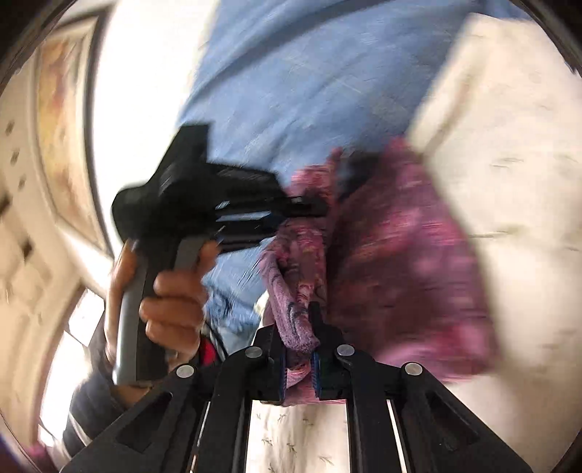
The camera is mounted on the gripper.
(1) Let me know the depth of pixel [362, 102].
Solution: Around 8.4 in
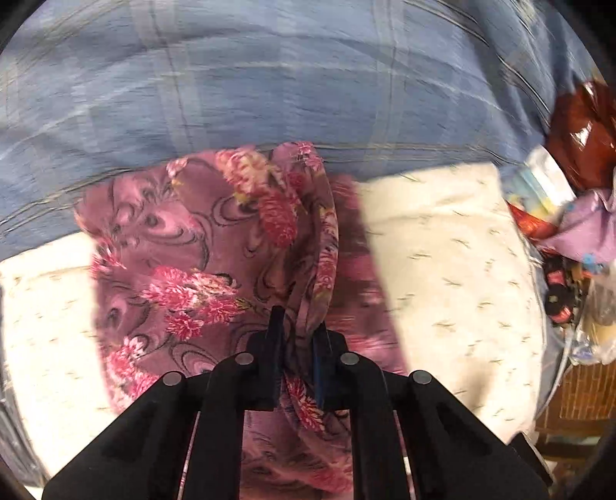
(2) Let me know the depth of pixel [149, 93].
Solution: Around 5.4 in
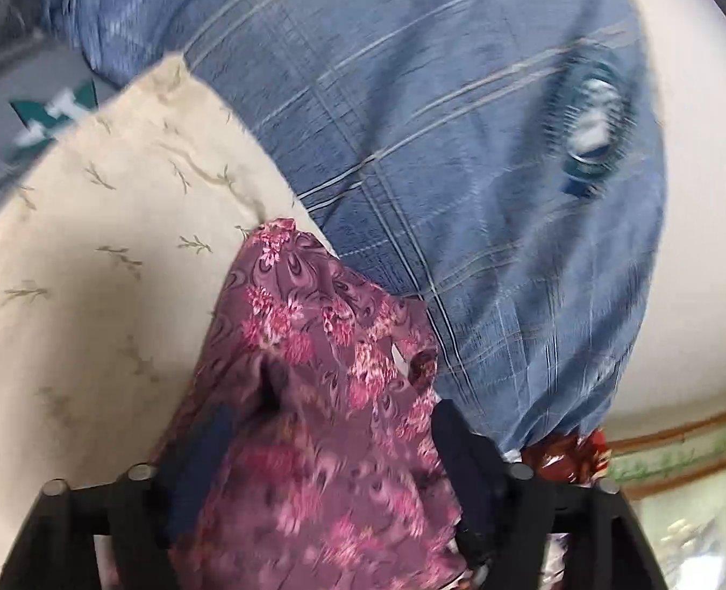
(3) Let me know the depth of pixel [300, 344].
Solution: Around 7.7 in
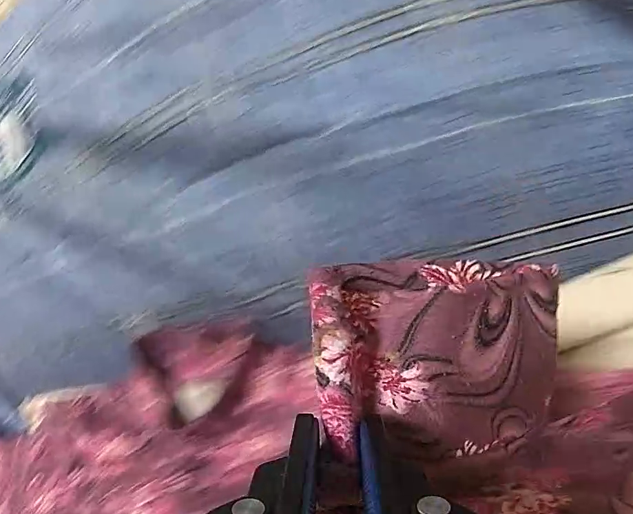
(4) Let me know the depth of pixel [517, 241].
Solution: Around 9.3 in
